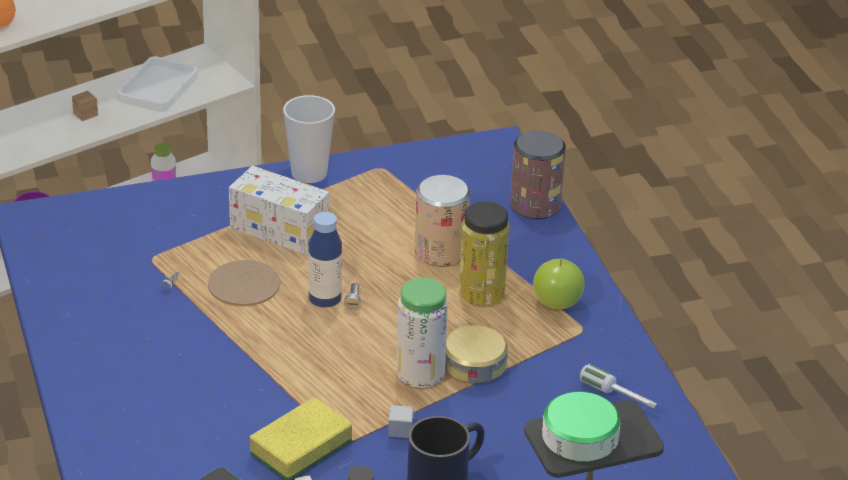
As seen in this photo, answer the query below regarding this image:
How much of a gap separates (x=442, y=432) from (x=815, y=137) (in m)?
1.963

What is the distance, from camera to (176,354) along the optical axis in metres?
2.829

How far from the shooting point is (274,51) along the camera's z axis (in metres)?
4.588

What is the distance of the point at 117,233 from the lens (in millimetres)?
3039

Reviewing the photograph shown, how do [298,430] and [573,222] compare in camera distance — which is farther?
[573,222]

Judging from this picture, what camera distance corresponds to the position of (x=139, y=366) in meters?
2.807

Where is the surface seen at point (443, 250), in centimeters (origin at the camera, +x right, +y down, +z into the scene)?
(2.7, 1.5, 297.3)

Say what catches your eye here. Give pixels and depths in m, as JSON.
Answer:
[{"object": "bottle", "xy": [325, 262], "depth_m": 2.868}, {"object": "sponge", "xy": [301, 439], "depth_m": 2.651}]

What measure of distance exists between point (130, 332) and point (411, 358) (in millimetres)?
392

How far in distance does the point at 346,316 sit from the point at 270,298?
4.33 inches

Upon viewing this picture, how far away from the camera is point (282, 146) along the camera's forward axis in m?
4.298

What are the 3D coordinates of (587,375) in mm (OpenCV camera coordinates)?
(212, 176, 2788)

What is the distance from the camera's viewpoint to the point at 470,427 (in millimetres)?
2623

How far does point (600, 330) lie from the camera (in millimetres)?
2896

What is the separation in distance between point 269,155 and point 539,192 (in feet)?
4.266

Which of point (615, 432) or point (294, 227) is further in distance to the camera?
point (294, 227)

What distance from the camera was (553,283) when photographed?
113.59 inches

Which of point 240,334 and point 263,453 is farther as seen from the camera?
point 240,334
